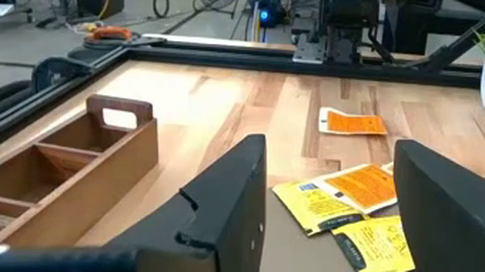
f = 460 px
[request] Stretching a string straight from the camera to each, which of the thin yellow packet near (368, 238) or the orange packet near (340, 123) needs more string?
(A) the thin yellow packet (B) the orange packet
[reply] (B) the orange packet
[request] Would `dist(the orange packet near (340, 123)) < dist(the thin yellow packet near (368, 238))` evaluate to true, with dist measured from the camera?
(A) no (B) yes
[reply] (A) no
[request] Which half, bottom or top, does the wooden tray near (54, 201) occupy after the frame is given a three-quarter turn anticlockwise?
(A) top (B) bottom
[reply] (A) top
